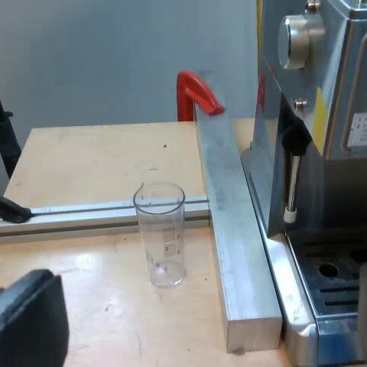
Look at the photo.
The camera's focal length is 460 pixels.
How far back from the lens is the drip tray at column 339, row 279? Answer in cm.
44
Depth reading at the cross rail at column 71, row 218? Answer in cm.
58
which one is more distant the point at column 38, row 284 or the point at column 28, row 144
point at column 28, row 144
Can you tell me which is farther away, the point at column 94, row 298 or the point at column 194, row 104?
point at column 194, row 104
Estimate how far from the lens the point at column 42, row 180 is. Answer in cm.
69
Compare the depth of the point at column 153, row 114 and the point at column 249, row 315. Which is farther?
point at column 153, row 114
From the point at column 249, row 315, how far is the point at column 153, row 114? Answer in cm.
92
